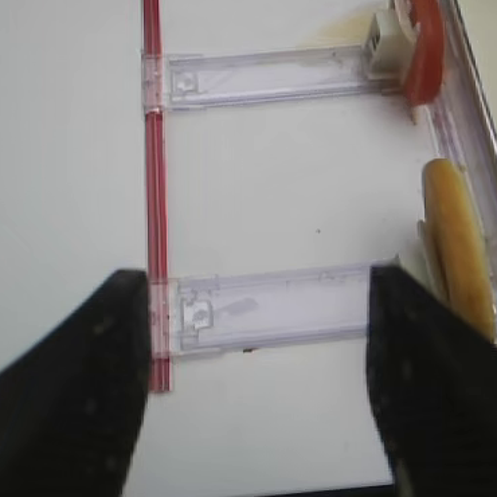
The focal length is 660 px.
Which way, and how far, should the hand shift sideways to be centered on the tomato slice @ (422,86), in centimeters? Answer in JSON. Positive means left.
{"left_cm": -9.0}

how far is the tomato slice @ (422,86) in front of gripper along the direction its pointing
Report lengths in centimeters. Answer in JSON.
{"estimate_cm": 23.8}

